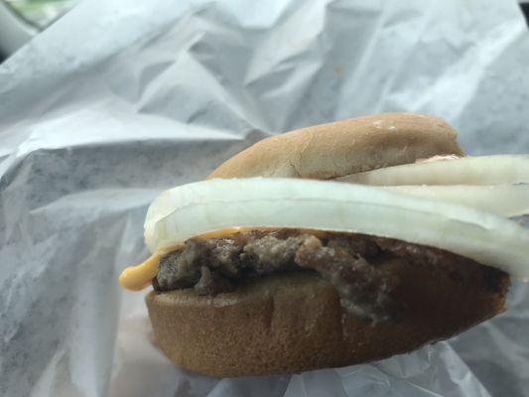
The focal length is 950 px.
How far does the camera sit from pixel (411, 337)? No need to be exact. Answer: 10 inches
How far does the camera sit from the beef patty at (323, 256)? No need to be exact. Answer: 9 inches
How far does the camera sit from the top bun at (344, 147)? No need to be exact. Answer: 10 inches
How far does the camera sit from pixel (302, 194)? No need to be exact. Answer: 10 inches
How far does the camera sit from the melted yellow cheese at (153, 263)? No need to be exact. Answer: 11 inches
